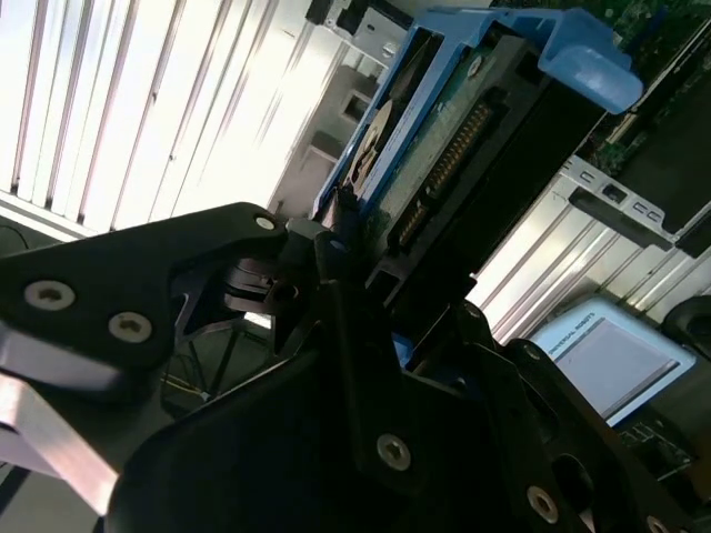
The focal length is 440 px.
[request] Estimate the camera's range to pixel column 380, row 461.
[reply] 6.2 centimeters.
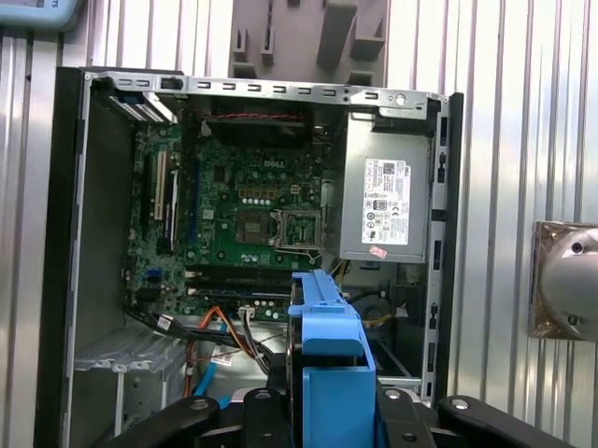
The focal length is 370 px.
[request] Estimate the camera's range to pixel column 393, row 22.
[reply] 50.7 centimeters.
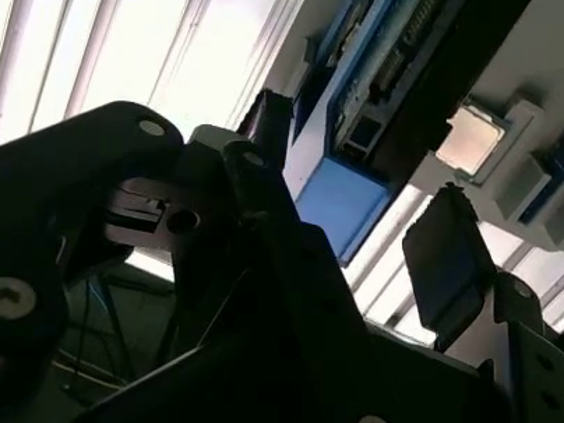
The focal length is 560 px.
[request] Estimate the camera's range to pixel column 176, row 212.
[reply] 10.4 centimeters.
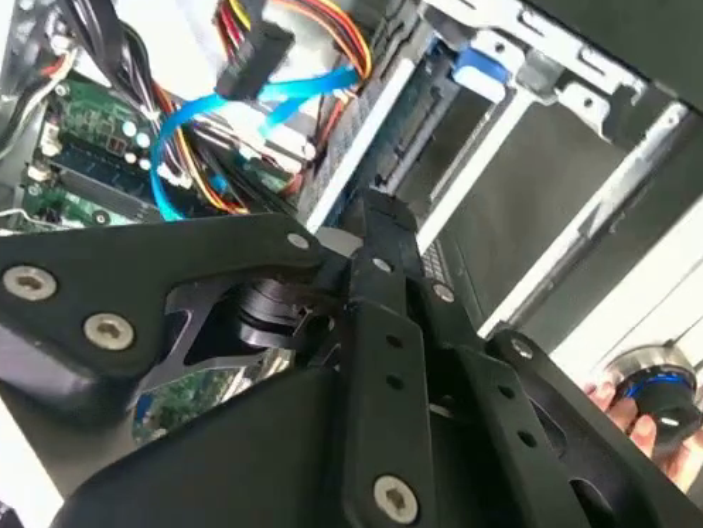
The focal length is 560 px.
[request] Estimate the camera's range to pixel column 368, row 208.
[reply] 15.1 centimeters.
